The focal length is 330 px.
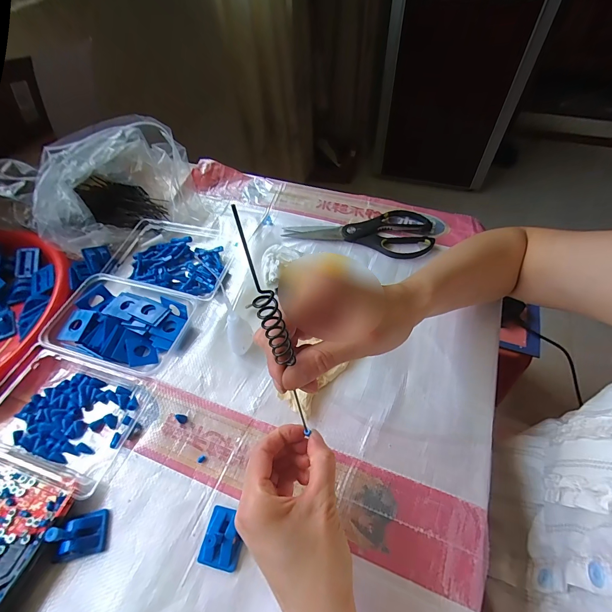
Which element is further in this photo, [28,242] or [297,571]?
[28,242]

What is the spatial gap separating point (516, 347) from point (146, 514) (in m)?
0.74

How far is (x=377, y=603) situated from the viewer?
26.5 centimetres

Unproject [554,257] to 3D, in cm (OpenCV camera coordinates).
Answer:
(25.9, -5.1, 34.0)

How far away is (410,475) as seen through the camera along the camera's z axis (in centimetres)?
31.4

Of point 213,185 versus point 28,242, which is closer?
point 28,242

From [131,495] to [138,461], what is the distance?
31mm

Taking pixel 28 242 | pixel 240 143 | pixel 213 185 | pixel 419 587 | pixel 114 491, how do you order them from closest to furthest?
pixel 419 587 < pixel 114 491 < pixel 28 242 < pixel 213 185 < pixel 240 143

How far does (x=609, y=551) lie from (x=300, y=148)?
1.65m

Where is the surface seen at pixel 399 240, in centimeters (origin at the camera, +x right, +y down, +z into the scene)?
(14.1, -9.8, 49.2)

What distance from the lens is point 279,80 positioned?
1.22 m

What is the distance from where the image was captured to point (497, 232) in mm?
381

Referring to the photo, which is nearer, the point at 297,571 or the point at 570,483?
the point at 297,571

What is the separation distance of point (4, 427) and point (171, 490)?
21.7 cm

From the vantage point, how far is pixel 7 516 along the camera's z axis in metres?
0.32

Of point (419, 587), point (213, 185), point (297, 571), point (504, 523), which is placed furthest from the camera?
point (213, 185)

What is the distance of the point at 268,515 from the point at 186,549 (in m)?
0.14

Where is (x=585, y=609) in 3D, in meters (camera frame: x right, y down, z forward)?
(0.222, 0.241, 0.260)

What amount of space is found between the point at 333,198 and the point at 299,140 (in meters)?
1.14

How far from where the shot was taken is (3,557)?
11.64 inches

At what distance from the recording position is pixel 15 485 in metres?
0.33

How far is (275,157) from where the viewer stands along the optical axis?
1564 millimetres

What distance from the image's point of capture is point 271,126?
1404 mm
